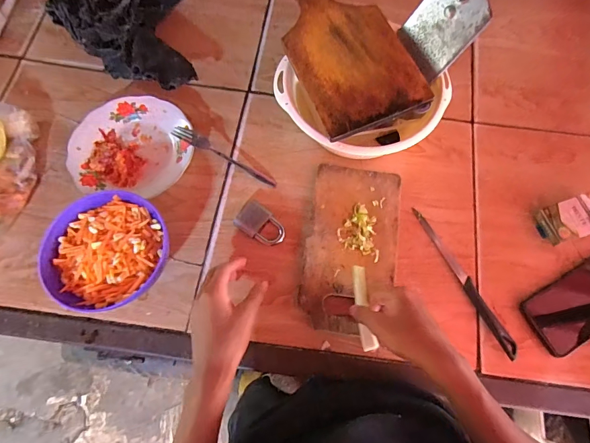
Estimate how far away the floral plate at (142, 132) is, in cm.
59.5
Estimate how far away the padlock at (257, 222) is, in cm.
56.3
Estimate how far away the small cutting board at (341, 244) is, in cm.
55.9
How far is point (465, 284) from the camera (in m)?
0.54
